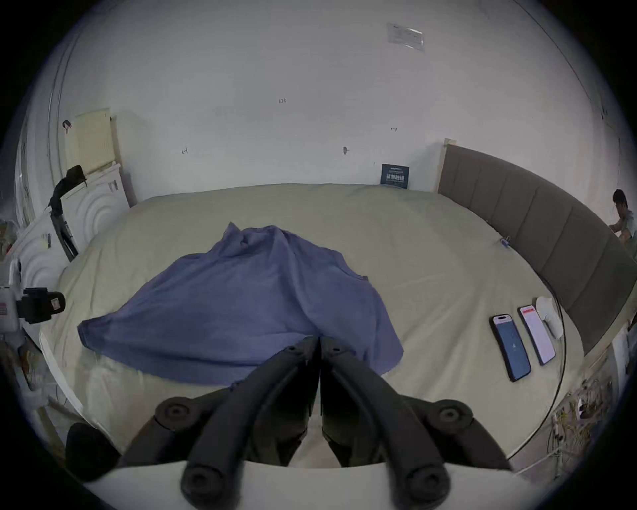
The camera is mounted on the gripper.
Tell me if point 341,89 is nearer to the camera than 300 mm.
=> no
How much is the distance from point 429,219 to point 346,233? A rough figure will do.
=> around 34 cm
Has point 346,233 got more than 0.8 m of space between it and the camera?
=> no
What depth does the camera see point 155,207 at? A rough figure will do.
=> around 79 cm
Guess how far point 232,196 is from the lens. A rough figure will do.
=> around 81 cm
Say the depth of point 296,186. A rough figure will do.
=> around 92 cm
